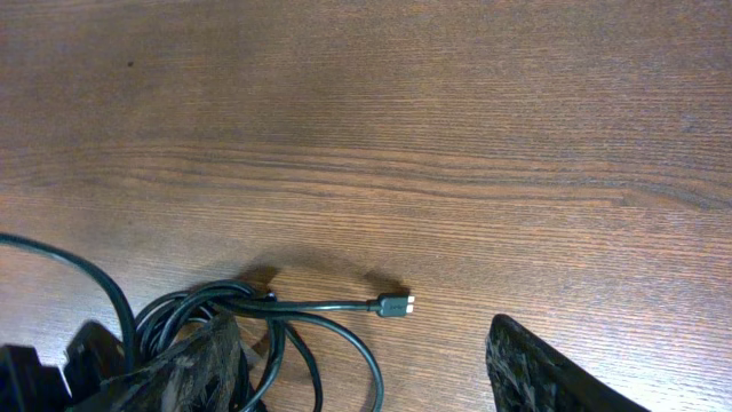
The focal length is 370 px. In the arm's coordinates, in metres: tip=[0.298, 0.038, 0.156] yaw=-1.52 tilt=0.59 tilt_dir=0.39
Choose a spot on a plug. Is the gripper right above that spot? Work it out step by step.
Plug: pixel (392, 303)
Spot straight below the gripper: (418, 285)
Gap right in the image ≈ -0.016 m
Gap up in the image ≈ -0.011 m
Image right, in the arm's axes = (cos(yaw), sin(yaw)) = (cos(-1.52), sin(-1.52)) = (0.051, -0.999)
Image up, in the arm's axes = (-sin(yaw), cos(yaw)) = (0.999, 0.051)
Move = gap right × image right + gap up × image up = -0.016 × (0.051, -0.999) + (-0.011) × (0.999, 0.051) = (-0.012, 0.015) m
Target = tip + move = (0.298, 0.038) + (-0.012, 0.015) = (0.286, 0.053) m
Length of the move = √((-0.012)² + 0.015²) = 0.019 m
Lined up (within 0.02 m)? 0.019 < 0.02, so yes
